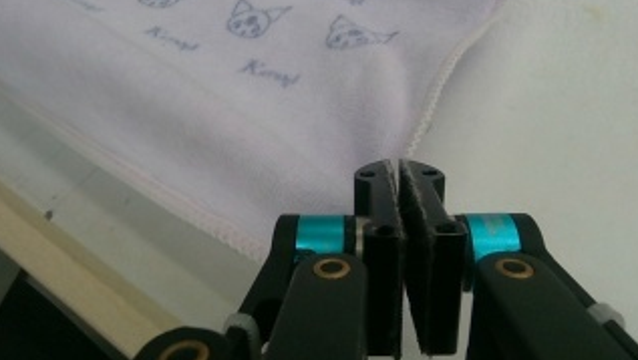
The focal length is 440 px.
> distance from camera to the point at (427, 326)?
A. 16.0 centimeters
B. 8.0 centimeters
B.
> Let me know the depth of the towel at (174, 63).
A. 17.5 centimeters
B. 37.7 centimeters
A.
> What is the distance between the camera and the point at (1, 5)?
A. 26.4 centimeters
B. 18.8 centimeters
B.
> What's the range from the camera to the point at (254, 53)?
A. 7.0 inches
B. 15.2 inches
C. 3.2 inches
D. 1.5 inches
A.
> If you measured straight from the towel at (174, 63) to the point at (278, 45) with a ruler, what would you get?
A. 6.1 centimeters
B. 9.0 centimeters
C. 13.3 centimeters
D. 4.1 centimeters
D.
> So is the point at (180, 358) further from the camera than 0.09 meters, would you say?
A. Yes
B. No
B.
